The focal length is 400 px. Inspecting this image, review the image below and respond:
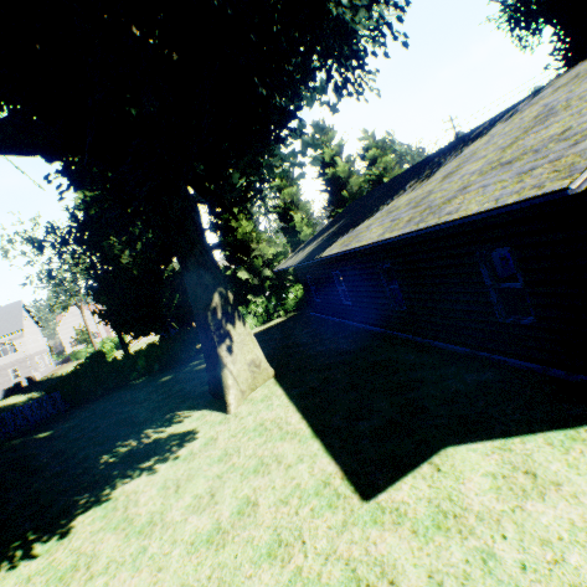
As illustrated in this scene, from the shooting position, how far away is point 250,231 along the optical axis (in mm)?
30041

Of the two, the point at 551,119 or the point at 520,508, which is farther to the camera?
the point at 551,119

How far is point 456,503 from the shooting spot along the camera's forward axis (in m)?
5.64

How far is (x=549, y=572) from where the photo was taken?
428 cm

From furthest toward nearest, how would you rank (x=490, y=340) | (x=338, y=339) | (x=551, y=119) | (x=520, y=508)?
1. (x=338, y=339)
2. (x=490, y=340)
3. (x=551, y=119)
4. (x=520, y=508)

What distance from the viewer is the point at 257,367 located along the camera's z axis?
1439 cm

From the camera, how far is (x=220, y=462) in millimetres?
9405

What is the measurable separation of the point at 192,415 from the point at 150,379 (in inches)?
471

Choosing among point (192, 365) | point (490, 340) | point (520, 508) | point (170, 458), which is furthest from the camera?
point (192, 365)

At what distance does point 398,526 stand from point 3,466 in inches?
639

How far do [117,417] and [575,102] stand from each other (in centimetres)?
1892

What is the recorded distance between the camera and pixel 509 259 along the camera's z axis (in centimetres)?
1685

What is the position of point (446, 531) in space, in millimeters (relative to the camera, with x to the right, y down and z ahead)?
(1920, 3043, 5209)

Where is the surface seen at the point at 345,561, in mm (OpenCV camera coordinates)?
(660, 3518, 5250)

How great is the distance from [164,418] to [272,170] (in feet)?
40.8

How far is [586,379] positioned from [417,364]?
4283 millimetres

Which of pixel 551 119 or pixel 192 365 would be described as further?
pixel 192 365

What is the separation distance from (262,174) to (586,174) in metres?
16.1

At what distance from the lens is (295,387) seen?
1283 cm

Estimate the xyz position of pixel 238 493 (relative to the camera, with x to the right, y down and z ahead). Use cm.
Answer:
(-111, 396, 776)

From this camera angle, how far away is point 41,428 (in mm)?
21070

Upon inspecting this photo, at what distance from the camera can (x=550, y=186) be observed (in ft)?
16.7

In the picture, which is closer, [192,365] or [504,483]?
[504,483]
